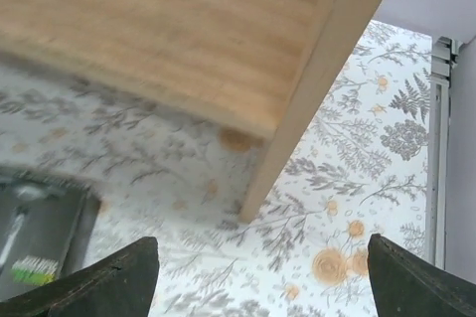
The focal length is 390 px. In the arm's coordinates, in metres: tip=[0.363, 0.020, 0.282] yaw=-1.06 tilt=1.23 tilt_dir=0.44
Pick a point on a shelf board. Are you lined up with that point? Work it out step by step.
Shelf board: at (199, 32)
Going straight down, the gripper lands at: (220, 302)
Gap right in the image ≈ -0.032 m
Gap up in the image ≈ 0.142 m
Image right, in the arm's axes = (cos(yaw), sin(yaw)) = (cos(-1.06), sin(-1.06)) = (0.489, -0.872)
Image up, in the arm's axes = (-sin(yaw), cos(yaw)) = (0.872, 0.489)
Move = gap right * image right + gap up * image up = -0.032 * (0.489, -0.872) + 0.142 * (0.872, 0.489) = (0.108, 0.097) m
Target = tip + move = (0.363, 0.020) + (0.108, 0.097) = (0.471, 0.117) m
Distance to move = sqrt(0.108^2 + 0.097^2) = 0.145 m
Lined up (within 0.02 m)? 0.145 >= 0.02, so no
